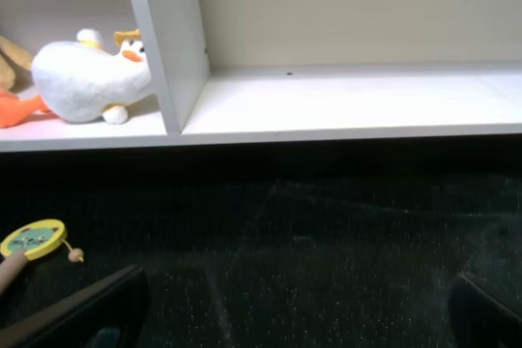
Q: Listing them left to right as the camera sees them, which should I name first, the white plush duck or the orange dinosaur toy?
A: The orange dinosaur toy.
Q: After mirroring the image left-to-right, is the white plush duck on the left or right side?
A: Right.
Q: Imagine arms parked at each side of the frame. Which arm, left or right, would need to stretch less to reach the orange dinosaur toy?
A: Left.
